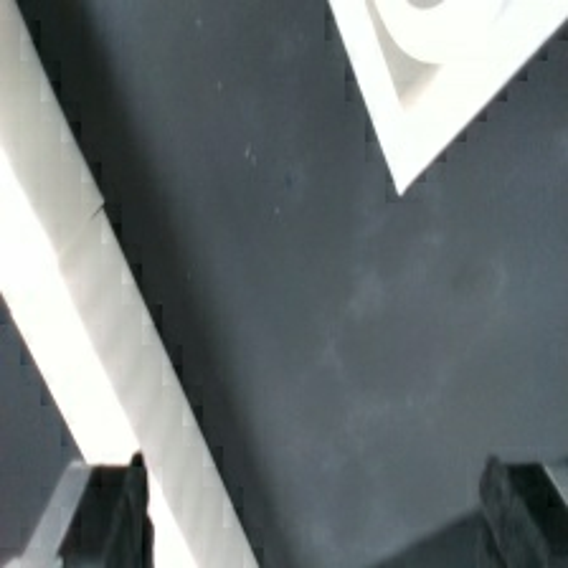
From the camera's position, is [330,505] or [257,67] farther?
[330,505]

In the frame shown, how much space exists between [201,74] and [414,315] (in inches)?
3.43

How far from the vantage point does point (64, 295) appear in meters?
0.132

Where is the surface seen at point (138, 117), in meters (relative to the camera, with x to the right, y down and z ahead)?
(-0.052, -0.032, 0.140)

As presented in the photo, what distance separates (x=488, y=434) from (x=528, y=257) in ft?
0.133

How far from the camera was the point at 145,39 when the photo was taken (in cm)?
13.3

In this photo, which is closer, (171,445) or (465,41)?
(465,41)

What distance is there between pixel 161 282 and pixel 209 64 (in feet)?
0.169

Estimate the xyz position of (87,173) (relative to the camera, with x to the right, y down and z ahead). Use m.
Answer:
(-0.072, -0.021, 0.145)

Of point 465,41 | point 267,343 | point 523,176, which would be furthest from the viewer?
point 267,343

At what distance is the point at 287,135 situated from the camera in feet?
0.442

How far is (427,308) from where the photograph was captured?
0.464ft

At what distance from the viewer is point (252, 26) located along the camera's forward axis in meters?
0.128

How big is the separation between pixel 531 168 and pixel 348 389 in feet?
0.240

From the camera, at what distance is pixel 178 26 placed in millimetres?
131

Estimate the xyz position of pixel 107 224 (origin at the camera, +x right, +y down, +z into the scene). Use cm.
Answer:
(-6.7, -1.1, 14.9)

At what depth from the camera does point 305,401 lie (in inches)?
6.07

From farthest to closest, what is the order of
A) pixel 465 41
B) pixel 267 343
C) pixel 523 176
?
pixel 267 343, pixel 523 176, pixel 465 41

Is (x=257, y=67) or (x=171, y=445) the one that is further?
(x=171, y=445)

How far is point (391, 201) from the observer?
0.134 metres

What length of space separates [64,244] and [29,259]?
0.011 m

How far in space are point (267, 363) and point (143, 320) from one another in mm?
49

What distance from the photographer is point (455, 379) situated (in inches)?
5.76
